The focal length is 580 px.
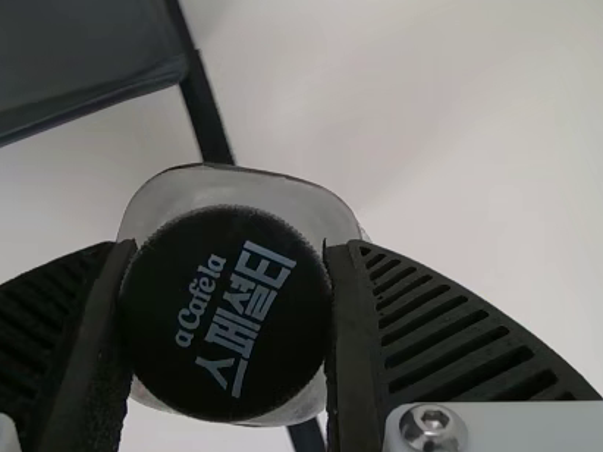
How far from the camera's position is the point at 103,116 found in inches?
13.73

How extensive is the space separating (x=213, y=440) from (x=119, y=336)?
246 millimetres

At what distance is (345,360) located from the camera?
0.082 m

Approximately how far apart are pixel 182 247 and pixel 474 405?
0.052 meters

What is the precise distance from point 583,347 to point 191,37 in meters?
0.299

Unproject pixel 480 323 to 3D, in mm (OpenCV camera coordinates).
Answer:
(27, 15, 89)

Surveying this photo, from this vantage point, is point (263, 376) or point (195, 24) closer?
point (263, 376)

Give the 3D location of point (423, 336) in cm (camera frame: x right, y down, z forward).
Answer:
(1.8, 1.7, 8.7)

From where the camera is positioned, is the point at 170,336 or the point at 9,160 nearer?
the point at 170,336

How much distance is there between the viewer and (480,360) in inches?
3.21

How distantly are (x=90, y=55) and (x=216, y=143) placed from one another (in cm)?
8.9

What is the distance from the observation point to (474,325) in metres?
0.089

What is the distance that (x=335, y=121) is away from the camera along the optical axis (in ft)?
1.158

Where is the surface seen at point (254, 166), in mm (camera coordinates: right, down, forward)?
(-29, -36, 347)

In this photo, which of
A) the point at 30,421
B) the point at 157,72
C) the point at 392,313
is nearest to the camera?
the point at 30,421

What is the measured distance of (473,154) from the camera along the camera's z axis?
35.3 cm

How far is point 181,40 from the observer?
1.175 ft

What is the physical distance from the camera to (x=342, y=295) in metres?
0.097

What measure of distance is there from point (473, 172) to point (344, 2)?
134mm

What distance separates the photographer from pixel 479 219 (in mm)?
347

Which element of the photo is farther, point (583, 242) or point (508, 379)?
point (583, 242)

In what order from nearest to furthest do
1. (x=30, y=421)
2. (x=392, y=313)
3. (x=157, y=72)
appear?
1. (x=30, y=421)
2. (x=392, y=313)
3. (x=157, y=72)
